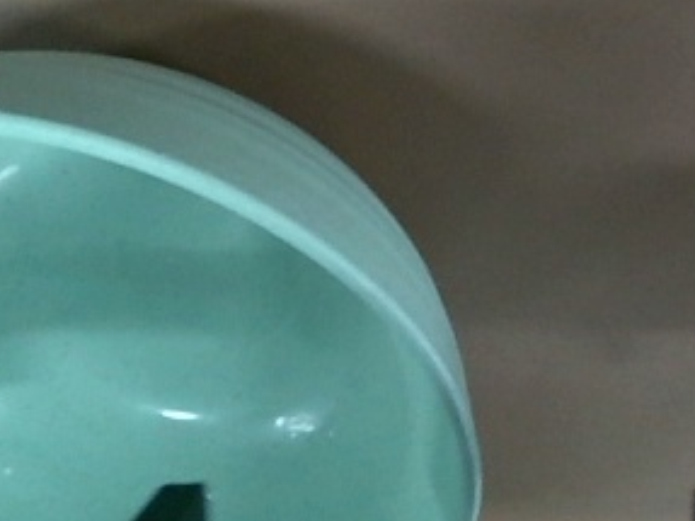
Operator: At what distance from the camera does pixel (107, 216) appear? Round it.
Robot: 20 cm.
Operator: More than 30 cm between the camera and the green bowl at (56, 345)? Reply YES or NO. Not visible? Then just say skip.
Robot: NO.
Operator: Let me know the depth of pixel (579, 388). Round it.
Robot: 22 cm.
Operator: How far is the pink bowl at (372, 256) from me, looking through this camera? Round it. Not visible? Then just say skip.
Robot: skip
